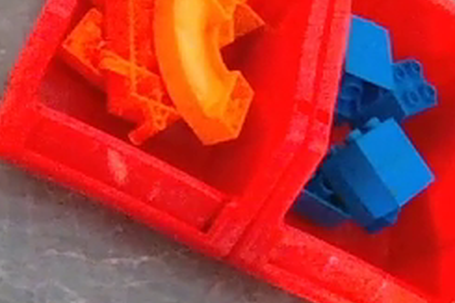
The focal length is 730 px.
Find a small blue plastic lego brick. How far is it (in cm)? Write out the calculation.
Location: (377, 170)
Edge pixels: (340, 200), (413, 147)
Size in the image = √((413 − 340)² + (200 − 147)²) = 90 px
Physical size ≈ 4.4 cm
Distance from the camera = focal length × physical size / size in the image = 730 × 4.4 / 90 = 35.7 cm
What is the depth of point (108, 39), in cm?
34.7
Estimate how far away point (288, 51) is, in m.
0.34
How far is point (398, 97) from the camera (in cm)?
40.3
